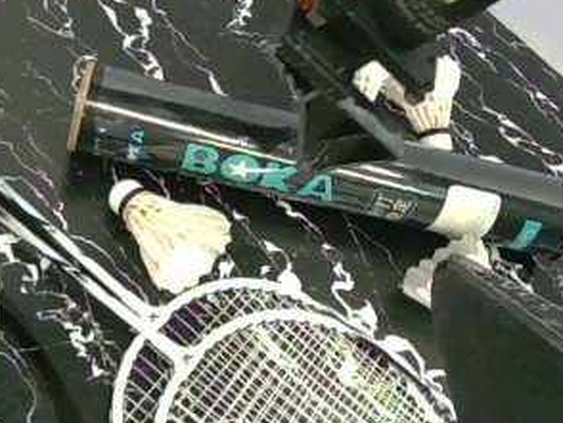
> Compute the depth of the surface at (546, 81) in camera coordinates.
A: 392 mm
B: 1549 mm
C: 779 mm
C
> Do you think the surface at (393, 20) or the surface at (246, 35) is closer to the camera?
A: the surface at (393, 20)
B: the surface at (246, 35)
A
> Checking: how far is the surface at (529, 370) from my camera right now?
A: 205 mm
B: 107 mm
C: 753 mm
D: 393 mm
B
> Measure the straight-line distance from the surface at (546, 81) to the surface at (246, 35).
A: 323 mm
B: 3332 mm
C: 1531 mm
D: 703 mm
A
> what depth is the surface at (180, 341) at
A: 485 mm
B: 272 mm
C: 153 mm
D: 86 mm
A
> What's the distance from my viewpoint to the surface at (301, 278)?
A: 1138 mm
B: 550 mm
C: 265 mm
B
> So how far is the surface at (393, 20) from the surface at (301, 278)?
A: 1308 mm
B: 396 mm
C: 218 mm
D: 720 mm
C
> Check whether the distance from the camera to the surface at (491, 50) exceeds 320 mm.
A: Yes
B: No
A
